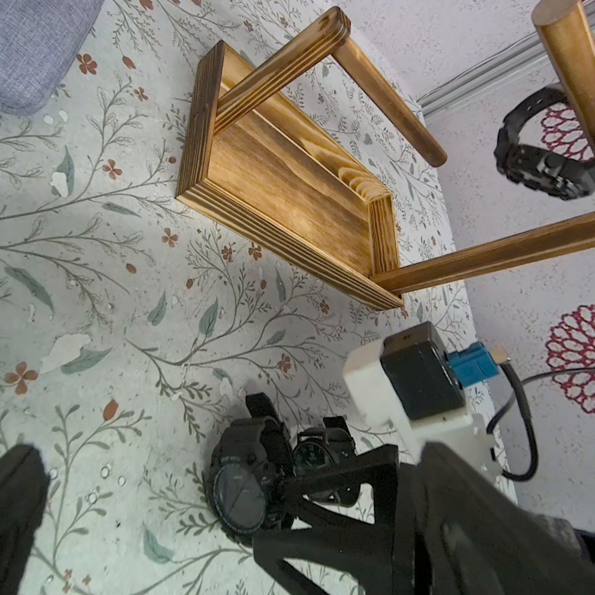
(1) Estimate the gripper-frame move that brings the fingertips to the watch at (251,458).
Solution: It's 0.3 in right, 5.7 in down and 4.1 in forward.
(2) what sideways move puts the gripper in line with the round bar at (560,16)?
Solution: Probably 6.1 in right.
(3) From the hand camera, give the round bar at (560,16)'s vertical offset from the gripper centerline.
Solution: A correction of 3.6 in up.
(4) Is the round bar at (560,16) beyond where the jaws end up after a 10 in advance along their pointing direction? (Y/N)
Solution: N
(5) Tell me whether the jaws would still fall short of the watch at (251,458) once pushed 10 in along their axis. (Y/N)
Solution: N
